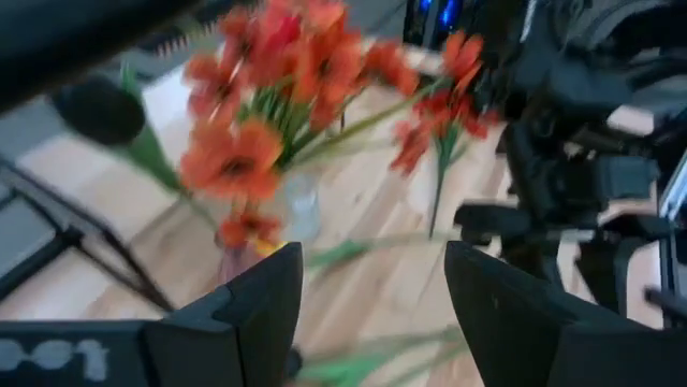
the spot at (283, 274) z distance from camera (centimeters)	8.2
dist the spot at (539, 140) to the spot at (394, 255) (centimeters)	23.4
the spot at (106, 310) distance to camera (centimeters)	42.0
the spot at (482, 300) observed depth (centimeters)	8.3
